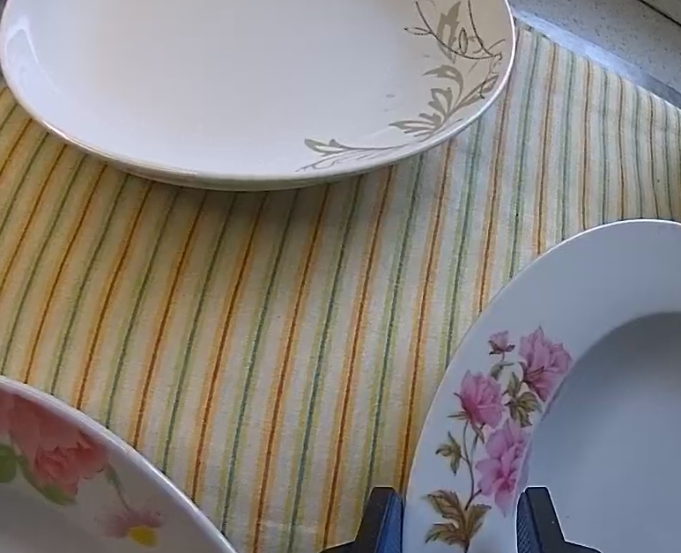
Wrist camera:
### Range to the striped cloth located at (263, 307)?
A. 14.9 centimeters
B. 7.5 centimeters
A. 14.9 centimeters

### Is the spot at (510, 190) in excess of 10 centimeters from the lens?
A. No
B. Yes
B. Yes

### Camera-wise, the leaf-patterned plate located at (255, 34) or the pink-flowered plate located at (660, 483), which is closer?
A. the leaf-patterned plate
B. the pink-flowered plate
B. the pink-flowered plate

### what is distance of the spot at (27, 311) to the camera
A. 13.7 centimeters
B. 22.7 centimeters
A. 13.7 centimeters

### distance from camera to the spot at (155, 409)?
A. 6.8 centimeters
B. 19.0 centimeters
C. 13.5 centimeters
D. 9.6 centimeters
C. 13.5 centimeters

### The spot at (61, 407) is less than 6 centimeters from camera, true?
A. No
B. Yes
A. No

